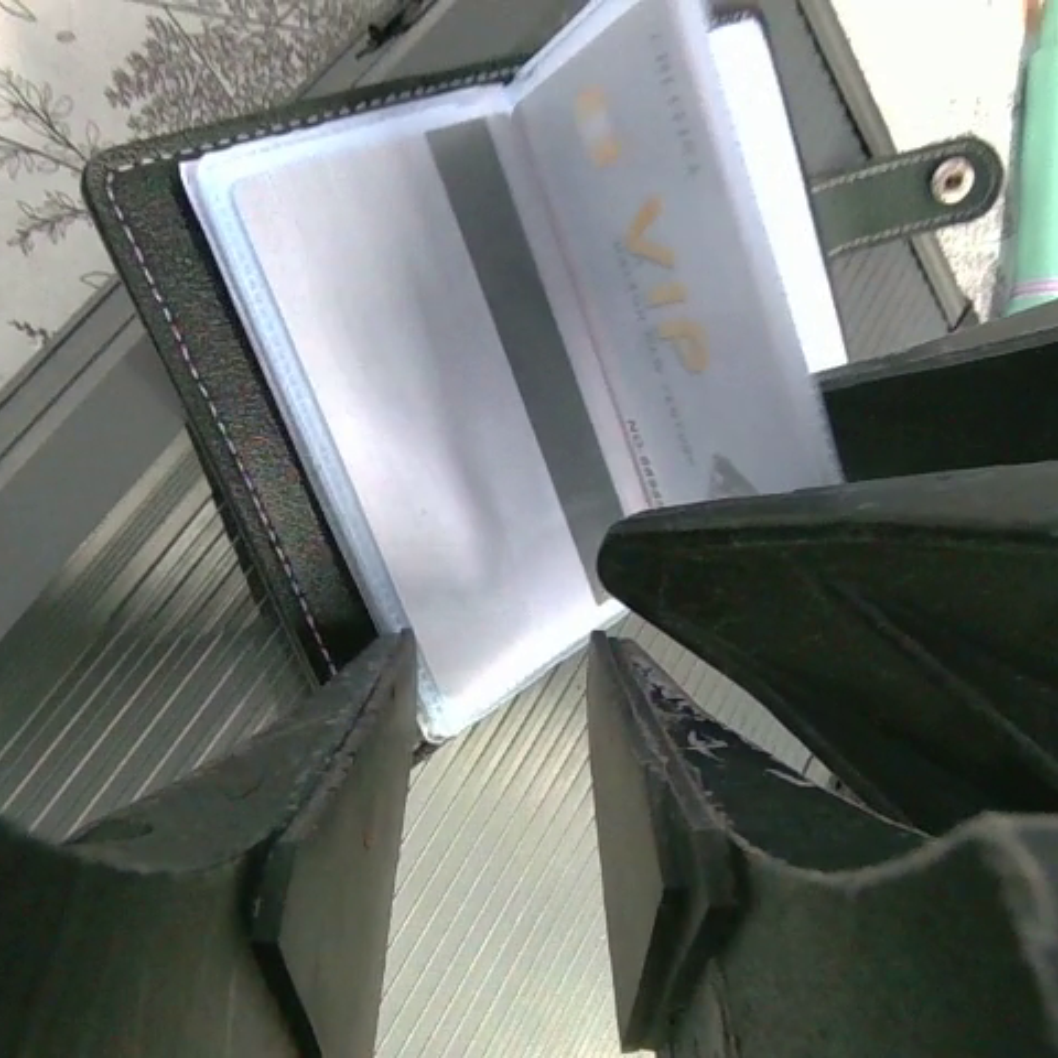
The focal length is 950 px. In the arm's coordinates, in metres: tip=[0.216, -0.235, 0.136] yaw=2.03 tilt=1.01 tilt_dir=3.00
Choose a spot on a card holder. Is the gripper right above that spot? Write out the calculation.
Card holder: pixel (298, 571)
Where the gripper would land: (469, 648)
Error right in the image ~ -0.027 m
Error up in the image ~ 0.015 m
Image right, in the arm's axes = (cos(yaw), sin(yaw)) = (cos(2.03), sin(2.03)) = (-0.443, 0.896)
Image up, in the arm's axes = (-sin(yaw), cos(yaw)) = (-0.896, -0.443)
Move = error right * image right + error up * image up = -0.027 * (-0.443, 0.896) + 0.015 * (-0.896, -0.443) = (-0.001, -0.031) m
Goal = tip + move = (0.216, -0.235) + (-0.001, -0.031) = (0.215, -0.266) m
Distance to move = sqrt((-0.001)**2 + (-0.031)**2) = 0.031 m
Lined up (within 0.02 m)? 0.031 >= 0.02, so no
